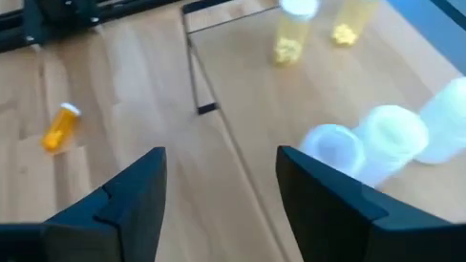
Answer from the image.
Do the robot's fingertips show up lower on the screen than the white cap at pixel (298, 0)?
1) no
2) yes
2
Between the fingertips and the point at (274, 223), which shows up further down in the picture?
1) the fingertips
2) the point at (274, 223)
2
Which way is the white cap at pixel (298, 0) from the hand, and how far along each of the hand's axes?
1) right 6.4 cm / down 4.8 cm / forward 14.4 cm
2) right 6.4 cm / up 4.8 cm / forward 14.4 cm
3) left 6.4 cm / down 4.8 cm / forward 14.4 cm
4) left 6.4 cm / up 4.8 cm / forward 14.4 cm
2
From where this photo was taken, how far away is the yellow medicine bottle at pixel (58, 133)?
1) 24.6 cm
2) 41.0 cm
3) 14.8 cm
2
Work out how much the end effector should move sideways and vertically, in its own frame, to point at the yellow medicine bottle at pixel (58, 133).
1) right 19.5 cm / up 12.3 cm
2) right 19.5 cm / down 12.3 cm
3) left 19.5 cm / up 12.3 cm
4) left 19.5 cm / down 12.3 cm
4
